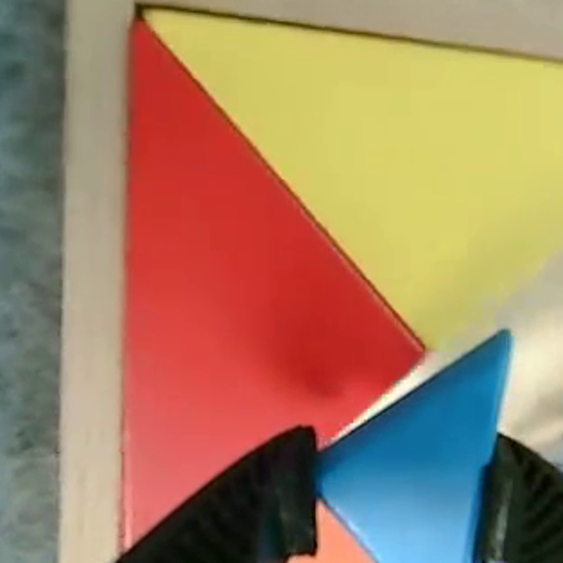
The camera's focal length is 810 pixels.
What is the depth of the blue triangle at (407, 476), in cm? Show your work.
Physical size ≈ 2.3 cm
Edge pixels: (319, 460), (481, 490)
Size in the image = √((481 − 319)² + (490 − 460)²) = 165 px
Distance from the camera = focal length × physical size / size in the image = 810 × 2.3 / 165 = 11.3 cm
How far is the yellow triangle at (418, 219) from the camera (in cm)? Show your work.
Physical size ≈ 4.3 cm
Edge pixels: (405, 318), (441, 48)
Size in the image = √((441 − 405)² + (318 − 48)²) = 272 px
Distance from the camera = focal length × physical size / size in the image = 810 × 4.3 / 272 = 12.8 cm
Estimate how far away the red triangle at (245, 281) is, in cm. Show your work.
Physical size ≈ 3.6 cm
Edge pixels: (126, 281), (364, 281)
Size in the image = 364 − 126 = 238 px
Distance from the camera = focal length × physical size / size in the image = 810 × 3.6 / 238 = 12.3 cm
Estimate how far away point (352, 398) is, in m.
0.135
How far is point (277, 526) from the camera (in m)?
0.106
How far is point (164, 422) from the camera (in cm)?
12.9
